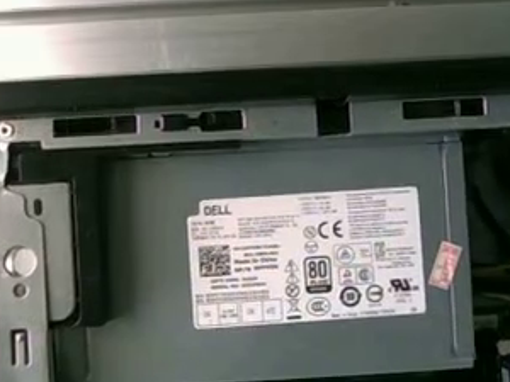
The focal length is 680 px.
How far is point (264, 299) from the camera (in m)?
0.223
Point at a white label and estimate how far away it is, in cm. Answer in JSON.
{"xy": [315, 255], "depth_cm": 22.4}
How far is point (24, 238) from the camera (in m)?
0.209
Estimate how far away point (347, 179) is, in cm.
22.5
